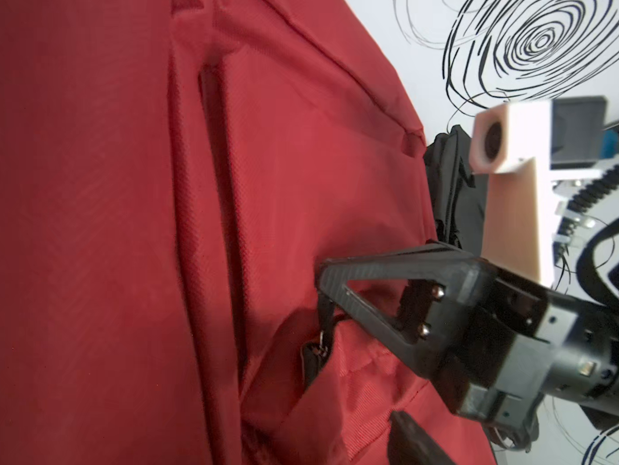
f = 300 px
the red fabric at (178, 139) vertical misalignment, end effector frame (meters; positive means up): 0.07
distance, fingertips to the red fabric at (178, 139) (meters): 0.10
